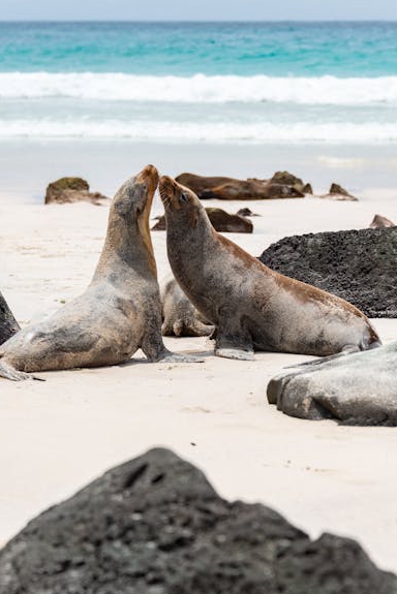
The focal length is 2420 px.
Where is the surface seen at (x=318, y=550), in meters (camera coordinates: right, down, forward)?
(0.28, 0.59, 5.63)

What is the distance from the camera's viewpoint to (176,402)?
12.0 m

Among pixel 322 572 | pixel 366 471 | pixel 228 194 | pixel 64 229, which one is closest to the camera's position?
pixel 322 572

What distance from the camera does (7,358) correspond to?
13643 millimetres

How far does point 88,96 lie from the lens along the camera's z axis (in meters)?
71.5

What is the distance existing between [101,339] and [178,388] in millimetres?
1558

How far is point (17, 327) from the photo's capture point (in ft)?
50.8

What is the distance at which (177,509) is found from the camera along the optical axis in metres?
5.89

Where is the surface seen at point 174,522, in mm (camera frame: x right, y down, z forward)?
(-58, 542, 5839)

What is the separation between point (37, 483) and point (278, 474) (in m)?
0.92

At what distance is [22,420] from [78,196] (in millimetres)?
19501

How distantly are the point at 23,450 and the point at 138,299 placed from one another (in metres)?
4.92

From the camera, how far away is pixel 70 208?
29351 mm

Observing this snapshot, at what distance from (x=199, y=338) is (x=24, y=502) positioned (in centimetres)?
852

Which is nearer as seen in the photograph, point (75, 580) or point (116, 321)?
point (75, 580)

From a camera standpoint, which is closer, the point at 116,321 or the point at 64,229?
the point at 116,321

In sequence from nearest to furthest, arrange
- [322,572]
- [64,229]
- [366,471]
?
[322,572], [366,471], [64,229]

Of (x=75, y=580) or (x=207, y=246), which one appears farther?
(x=207, y=246)

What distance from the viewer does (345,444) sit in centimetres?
1019

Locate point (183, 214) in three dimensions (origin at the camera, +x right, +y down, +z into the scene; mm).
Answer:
(-98, -543, 15920)

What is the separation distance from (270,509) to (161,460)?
44 centimetres

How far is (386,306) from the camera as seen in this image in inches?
690

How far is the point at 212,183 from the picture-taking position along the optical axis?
3255 centimetres
